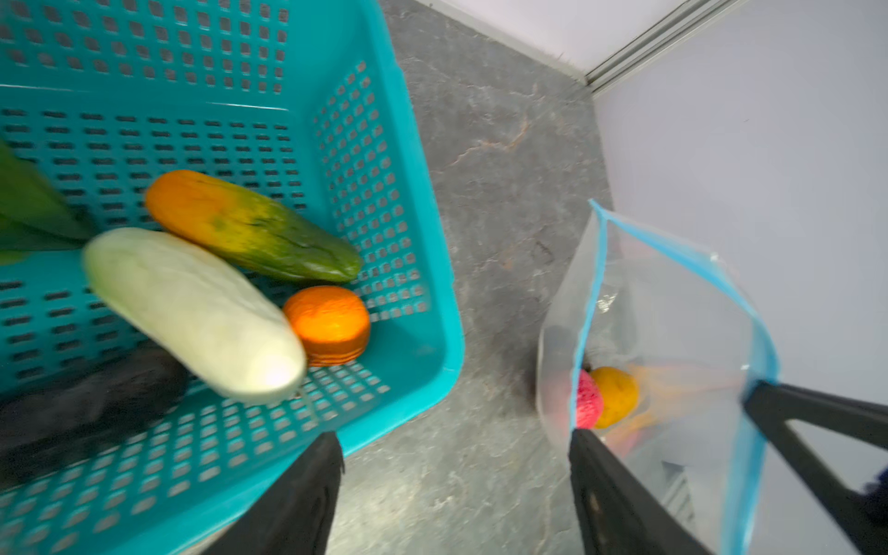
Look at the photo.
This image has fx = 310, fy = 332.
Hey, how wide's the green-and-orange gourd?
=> 4.4 centimeters
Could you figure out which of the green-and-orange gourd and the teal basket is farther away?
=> The teal basket
